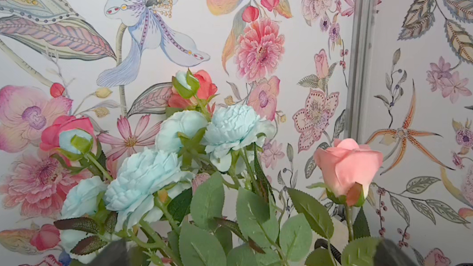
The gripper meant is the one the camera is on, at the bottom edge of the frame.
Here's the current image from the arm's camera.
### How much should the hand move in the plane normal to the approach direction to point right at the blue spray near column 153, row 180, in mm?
Go 85 mm to the left and 93 mm down.

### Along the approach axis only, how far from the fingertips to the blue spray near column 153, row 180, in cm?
That'd be 13.3 cm.

